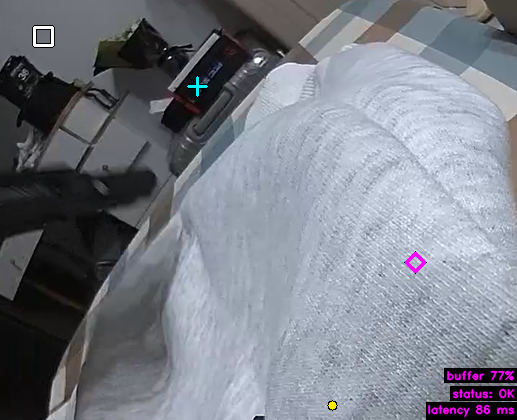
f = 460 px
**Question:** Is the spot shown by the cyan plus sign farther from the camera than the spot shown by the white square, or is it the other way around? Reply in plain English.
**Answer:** The more distant is the spot shown by the white square.

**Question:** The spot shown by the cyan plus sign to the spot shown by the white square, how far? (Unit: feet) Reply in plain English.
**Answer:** Roughly 3 ft in a straight line.

